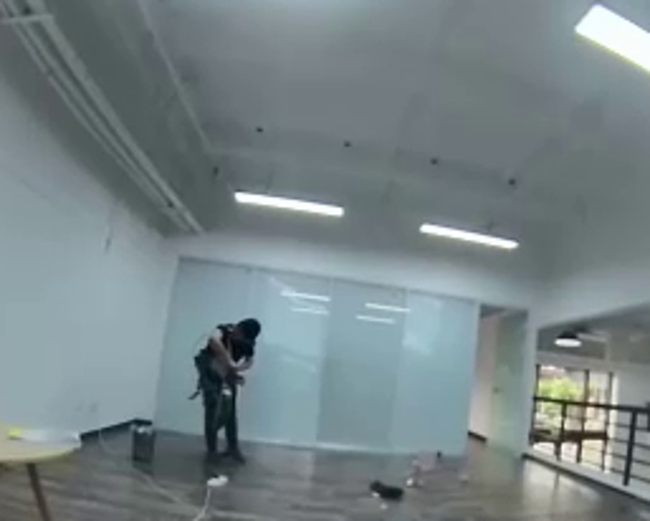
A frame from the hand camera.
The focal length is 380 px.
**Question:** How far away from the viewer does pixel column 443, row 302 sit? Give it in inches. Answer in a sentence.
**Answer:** Pixel column 443, row 302 appears at a camera distance of 193 in.

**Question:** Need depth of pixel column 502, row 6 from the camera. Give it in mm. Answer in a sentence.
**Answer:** Seen from the camera, pixel column 502, row 6 lies at a depth of 2308 mm.

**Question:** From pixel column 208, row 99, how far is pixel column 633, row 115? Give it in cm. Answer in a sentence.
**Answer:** Pixel column 633, row 115 lies at a distance from pixel column 208, row 99 of about 395 cm.

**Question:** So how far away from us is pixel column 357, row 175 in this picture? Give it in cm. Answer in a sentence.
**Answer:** In this image, the depth of pixel column 357, row 175 is roughly 473 cm.

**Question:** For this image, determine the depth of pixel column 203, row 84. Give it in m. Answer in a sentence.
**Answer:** Pixel column 203, row 84 appears at a camera distance of 3.70 m.

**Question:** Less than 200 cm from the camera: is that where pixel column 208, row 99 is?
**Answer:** No.

